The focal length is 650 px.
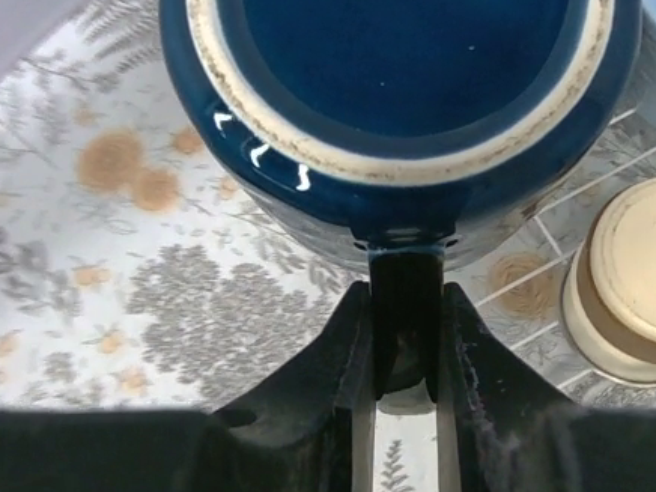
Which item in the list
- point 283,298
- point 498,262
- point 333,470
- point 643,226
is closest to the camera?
point 333,470

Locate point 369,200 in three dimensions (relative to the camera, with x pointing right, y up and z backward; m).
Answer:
(0.007, 0.007, -0.101)

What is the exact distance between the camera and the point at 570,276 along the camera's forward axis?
28.0 centimetres

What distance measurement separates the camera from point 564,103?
0.097m

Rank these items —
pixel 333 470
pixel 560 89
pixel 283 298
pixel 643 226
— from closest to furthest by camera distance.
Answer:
pixel 333 470 → pixel 560 89 → pixel 643 226 → pixel 283 298

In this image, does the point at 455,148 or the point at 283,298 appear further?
the point at 283,298

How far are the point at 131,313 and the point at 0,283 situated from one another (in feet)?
0.309

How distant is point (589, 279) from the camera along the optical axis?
236 mm

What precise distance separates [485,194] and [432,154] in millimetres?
11

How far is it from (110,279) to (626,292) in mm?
312

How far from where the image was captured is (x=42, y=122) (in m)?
0.473

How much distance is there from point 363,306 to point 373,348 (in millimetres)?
10

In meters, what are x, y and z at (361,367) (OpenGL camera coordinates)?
(0.005, -0.018, -0.096)

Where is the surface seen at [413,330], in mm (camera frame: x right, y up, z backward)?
(16, -15, -119)

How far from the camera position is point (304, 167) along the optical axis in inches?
3.97

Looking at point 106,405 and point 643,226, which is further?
point 106,405

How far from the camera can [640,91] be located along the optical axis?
0.998ft

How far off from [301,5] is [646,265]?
173 mm

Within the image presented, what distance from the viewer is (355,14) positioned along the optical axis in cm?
10.6

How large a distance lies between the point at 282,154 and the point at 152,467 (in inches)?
2.81

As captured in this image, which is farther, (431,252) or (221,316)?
(221,316)

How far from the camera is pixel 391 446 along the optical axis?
0.352 m

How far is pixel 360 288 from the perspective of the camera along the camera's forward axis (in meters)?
0.137
